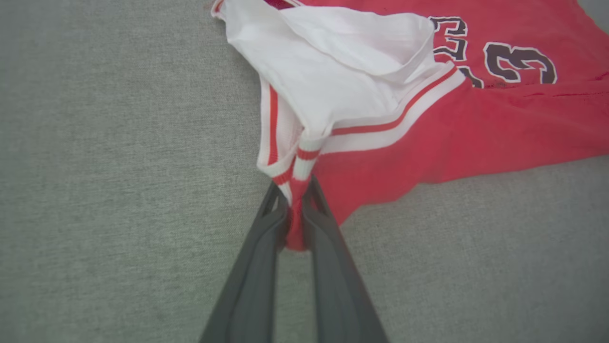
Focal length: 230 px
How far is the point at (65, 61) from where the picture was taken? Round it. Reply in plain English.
Roughly 15 centimetres.

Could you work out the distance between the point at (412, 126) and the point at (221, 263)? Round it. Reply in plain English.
It's about 14 centimetres.

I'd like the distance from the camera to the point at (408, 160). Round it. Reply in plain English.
About 15 centimetres.

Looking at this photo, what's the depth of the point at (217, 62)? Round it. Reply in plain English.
It's 17 centimetres away.

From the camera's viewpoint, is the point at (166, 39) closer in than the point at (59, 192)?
no

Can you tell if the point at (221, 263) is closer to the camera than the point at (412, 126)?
yes

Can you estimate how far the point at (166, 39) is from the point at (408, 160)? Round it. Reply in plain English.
Around 19 centimetres, point to point.

